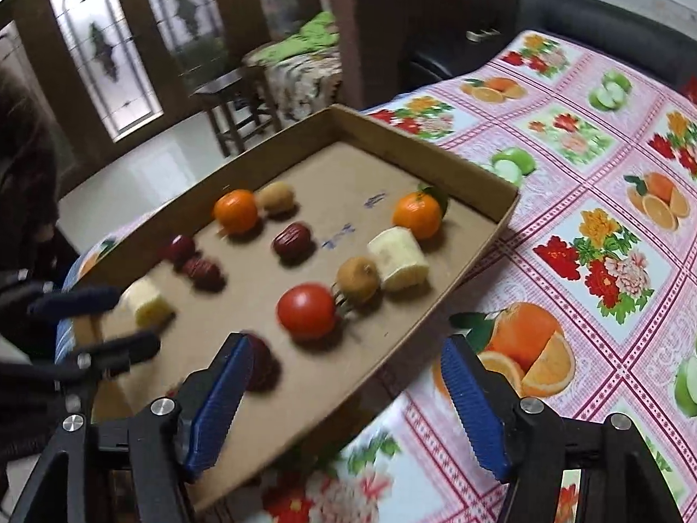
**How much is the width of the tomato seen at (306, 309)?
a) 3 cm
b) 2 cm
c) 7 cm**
a

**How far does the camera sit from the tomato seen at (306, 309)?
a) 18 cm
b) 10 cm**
a

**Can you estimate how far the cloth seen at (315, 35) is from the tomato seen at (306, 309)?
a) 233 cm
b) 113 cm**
a

